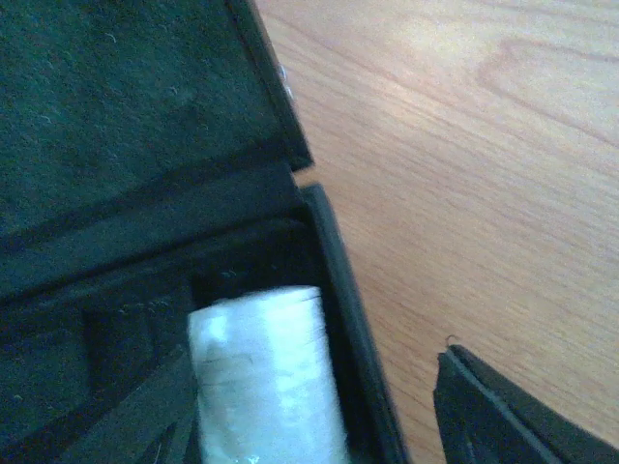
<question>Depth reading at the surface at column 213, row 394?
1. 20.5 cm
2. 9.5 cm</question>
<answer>2.</answer>
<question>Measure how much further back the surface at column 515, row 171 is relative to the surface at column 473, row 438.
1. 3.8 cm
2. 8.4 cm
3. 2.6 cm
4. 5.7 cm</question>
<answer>4.</answer>
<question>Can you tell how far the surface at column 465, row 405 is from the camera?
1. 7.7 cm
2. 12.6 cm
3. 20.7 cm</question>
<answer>1.</answer>
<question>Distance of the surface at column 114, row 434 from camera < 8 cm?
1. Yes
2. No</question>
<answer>1.</answer>
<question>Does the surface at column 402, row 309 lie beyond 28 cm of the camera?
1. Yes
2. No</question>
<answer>2.</answer>
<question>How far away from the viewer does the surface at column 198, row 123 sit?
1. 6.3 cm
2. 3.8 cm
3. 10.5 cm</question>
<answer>3.</answer>
